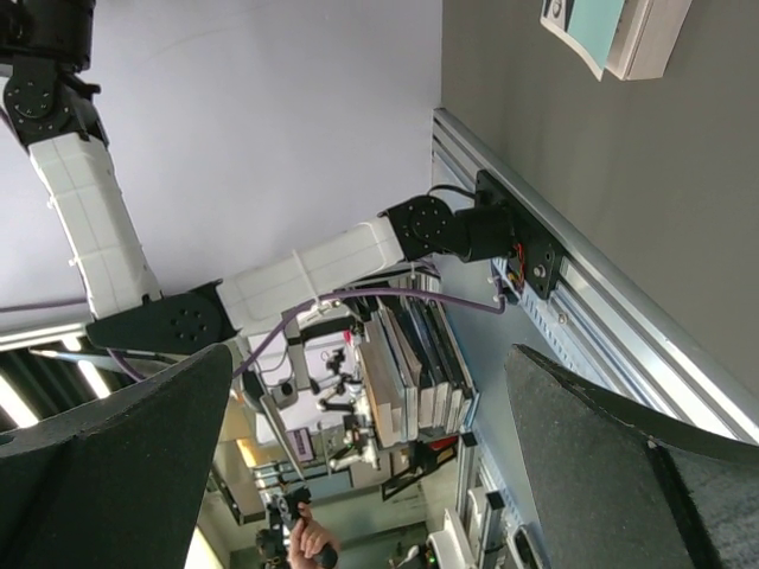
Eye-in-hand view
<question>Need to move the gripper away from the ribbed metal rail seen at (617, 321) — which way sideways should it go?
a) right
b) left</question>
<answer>b) left</answer>
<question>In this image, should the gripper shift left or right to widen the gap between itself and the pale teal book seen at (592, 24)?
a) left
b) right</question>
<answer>a) left</answer>
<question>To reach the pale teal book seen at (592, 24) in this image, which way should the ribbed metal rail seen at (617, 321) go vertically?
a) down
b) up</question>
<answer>b) up</answer>
